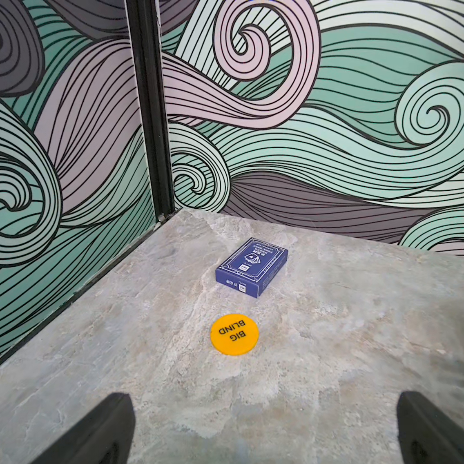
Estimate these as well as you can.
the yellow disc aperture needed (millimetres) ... 49
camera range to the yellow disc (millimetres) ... 282
